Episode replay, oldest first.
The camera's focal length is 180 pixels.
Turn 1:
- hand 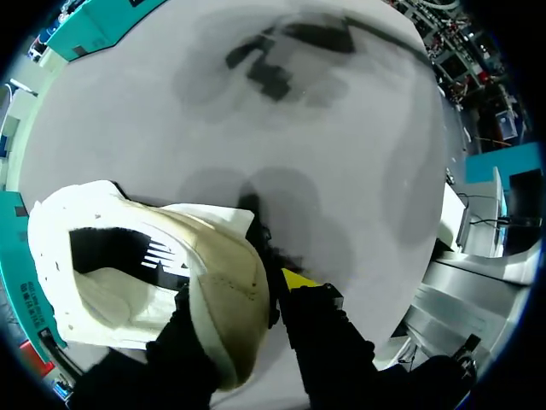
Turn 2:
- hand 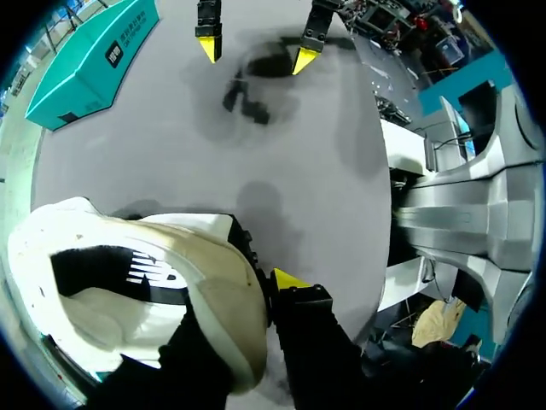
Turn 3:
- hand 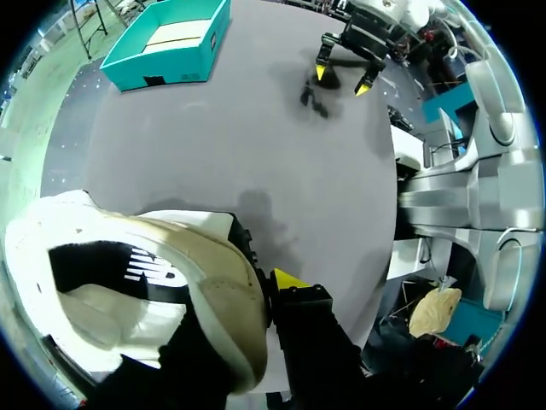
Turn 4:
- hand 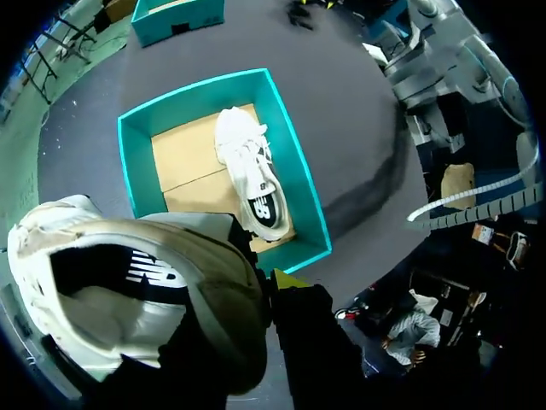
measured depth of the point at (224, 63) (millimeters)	390
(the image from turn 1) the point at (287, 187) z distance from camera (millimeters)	156
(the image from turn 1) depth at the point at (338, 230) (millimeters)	160
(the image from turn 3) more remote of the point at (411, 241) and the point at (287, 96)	point at (411, 241)
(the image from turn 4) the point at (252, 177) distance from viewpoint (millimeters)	323
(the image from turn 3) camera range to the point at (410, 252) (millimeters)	759
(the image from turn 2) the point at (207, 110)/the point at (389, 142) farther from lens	point at (389, 142)
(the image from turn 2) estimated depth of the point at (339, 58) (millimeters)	325
